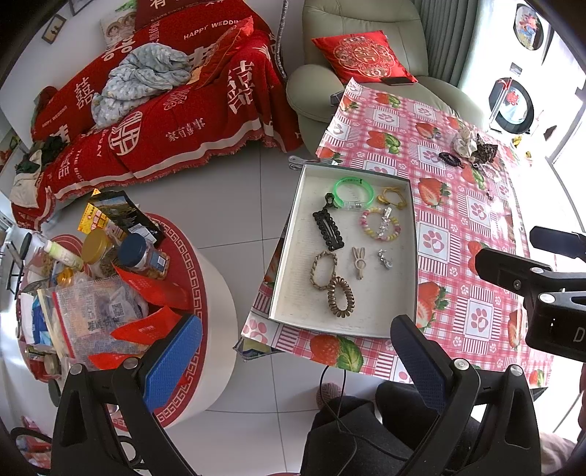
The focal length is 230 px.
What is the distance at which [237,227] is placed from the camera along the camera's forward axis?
1035 mm

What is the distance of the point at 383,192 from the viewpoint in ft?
1.328

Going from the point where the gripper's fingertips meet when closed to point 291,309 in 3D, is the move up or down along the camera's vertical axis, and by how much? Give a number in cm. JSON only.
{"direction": "down", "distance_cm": 5.5}

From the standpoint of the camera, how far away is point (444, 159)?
0.438 m

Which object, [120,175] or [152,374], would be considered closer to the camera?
[152,374]

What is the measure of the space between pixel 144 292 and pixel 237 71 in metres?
0.892

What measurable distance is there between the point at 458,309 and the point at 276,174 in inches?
41.18

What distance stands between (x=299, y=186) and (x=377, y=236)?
0.162 metres

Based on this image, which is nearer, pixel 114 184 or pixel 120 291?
pixel 120 291

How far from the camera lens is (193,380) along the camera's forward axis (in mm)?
460

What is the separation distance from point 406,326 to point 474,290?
36.3 cm

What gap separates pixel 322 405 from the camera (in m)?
0.673

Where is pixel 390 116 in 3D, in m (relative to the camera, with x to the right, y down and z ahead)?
(0.274, -0.382, 0.525)

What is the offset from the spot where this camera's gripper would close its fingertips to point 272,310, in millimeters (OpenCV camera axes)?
(-32, 49, 175)

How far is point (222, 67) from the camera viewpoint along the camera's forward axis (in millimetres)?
755

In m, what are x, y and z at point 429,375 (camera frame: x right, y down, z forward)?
(0.052, 0.049, 0.067)

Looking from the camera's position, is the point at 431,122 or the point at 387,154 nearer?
the point at 387,154

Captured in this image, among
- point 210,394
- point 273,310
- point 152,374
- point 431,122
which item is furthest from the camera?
point 210,394

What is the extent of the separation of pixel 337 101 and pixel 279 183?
0.550 meters

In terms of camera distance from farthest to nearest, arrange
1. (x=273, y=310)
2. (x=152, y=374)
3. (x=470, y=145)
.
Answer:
(x=470, y=145), (x=273, y=310), (x=152, y=374)

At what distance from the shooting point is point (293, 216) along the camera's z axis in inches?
14.83

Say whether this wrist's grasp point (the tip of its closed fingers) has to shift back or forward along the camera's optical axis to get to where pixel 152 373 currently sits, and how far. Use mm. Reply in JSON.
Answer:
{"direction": "back", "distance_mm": 68}

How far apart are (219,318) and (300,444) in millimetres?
618

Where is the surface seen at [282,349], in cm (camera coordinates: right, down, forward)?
(-1.9, 14.6, 31.0)

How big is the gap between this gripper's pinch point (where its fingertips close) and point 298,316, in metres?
0.206

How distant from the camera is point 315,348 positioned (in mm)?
308

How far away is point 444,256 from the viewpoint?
1.152 feet
